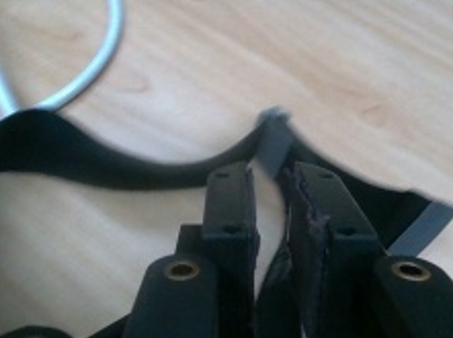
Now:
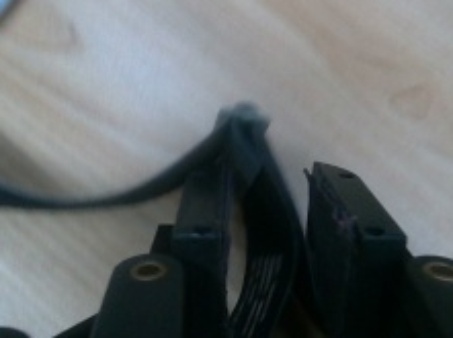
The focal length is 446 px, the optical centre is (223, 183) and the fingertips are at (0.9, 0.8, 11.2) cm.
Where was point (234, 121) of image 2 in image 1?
[270, 118]
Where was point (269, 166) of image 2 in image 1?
[297, 151]
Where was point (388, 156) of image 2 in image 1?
[364, 150]
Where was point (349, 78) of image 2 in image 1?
[330, 102]
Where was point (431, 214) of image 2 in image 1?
[397, 184]
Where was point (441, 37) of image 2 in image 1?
[388, 75]
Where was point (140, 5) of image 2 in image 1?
[188, 64]
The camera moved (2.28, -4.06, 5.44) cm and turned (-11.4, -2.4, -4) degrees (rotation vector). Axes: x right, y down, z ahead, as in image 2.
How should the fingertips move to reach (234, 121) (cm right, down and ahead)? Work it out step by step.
In image 1: (270, 118)
Lens distortion: small
Corrected for the turn = (270, 118) rotated by (11.4, 2.4, 4) degrees = (300, 27)
Shift in y = 27 - 121 = -94 px
Pixels from centre = 27 - 183 = -156 px
Depth = (focal length × move down - pixels from centre × move ahead) / shift = (446 × (-4.06) - (-156) × 5.44) / (-94) = (-1810.76 - (-848.64)) / (-94) = -962.12 / (-94) = 10.2 cm
Right of the camera = (x - centre x) × depth / focal length = (234 - 223) × 10.2 / 446 = 0.3 cm
Down from the camera = (y - centre y) × depth / focal length = (121 - 183) × 10.2 / 446 = -1.4 cm
From the fingertips = (right, down, depth) - fingertips = (0.3, -1.4, 10.2) - (0.9, 0.8, 11.2) = (-0.6, -2.2, -1.0) cm
Between the fingers? no
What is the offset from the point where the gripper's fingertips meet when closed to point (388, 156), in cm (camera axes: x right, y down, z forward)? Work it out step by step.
In image 1: (364, 150)
Lens distortion: small
Corrected for the turn = (364, 150) rotated by (11.4, 2.4, 4) degrees = (395, 68)
Shift in y = 68 - 156 = -88 px
Pixels from centre = 68 - 183 = -115 px
Depth = (focal length × move down - pixels from centre × move ahead) / shift = (446 × (-4.06) - (-115) × 5.44) / (-88) = (-1810.76 - (-625.6)) / (-88) = -1185.16 / (-88) = 13.5 cm
Right of the camera = (x - centre x) × depth / focal length = (388 - 223) × 13.5 / 446 = 5.0 cm
Down from the camera = (y - centre y) × depth / focal length = (156 - 183) × 13.5 / 446 = -0.8 cm
From the fingertips = (right, down, depth) - fingertips = (5.0, -0.8, 13.5) - (0.9, 0.8, 11.2) = (4.1, -1.6, 2.3) cm
Between the fingers? no
